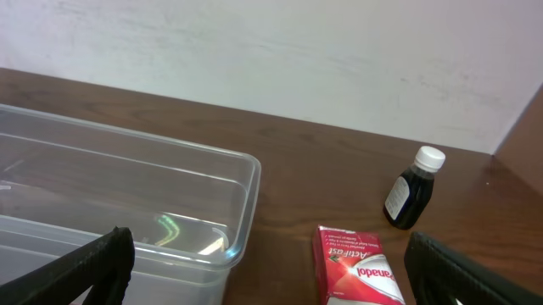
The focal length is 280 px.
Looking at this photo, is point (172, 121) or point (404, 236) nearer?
point (404, 236)

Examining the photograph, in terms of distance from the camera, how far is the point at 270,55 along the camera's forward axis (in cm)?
55.0

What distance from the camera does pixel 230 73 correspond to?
0.57 meters

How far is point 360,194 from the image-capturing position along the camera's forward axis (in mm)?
420

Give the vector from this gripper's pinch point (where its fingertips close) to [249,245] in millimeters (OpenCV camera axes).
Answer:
(-22, 68, 207)

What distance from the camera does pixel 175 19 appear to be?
20.53 inches

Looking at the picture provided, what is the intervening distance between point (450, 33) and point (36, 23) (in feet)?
2.62

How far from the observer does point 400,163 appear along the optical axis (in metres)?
0.53

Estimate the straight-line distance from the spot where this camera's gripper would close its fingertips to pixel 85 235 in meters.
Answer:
0.13

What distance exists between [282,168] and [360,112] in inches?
10.52

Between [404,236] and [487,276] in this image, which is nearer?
[487,276]

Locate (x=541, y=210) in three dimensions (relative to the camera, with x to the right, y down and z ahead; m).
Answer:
(0.473, 0.103, 0.474)

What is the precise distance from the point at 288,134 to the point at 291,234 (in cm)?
26.0

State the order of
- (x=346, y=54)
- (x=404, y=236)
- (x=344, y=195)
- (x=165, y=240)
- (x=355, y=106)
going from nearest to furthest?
(x=165, y=240), (x=404, y=236), (x=344, y=195), (x=346, y=54), (x=355, y=106)

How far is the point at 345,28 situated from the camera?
0.52 m

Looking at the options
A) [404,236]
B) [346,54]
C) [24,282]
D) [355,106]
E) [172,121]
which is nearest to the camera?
[24,282]

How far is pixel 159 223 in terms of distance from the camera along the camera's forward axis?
0.999ft

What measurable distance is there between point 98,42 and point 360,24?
514 mm

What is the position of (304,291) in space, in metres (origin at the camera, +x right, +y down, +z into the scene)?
(0.034, 0.136, 0.267)

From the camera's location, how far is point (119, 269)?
0.09 meters

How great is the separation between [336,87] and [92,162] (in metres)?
0.46

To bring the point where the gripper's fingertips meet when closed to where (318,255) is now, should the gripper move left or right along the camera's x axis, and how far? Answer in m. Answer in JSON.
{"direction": "right", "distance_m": 0.051}

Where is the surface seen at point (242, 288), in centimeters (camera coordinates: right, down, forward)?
(-2.5, 12.9, 25.7)

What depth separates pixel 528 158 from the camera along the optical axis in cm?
56.5

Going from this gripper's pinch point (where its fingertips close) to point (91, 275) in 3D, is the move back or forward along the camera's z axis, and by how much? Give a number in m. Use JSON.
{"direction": "back", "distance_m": 0.019}

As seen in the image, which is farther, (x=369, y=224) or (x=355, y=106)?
(x=355, y=106)

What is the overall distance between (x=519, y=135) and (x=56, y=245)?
0.80 m
